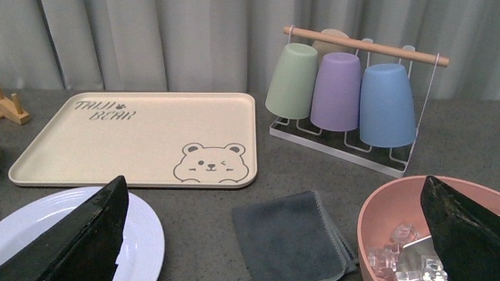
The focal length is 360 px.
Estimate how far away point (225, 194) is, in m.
0.513
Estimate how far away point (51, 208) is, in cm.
44.9
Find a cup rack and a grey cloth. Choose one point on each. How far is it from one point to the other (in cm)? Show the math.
Cup rack: pixel (362, 45), depth ≈ 54.9 cm
Grey cloth: pixel (295, 243), depth ≈ 42.7 cm
Gap in the image plane ≈ 28.6 cm
Depth gap = 54.9 − 42.7 = 12.2 cm
Straight-line distance = √(gap in the image plane² + depth gap²) = √(28.6² + 12.2²) = 31.1 cm
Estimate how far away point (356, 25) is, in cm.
73.0
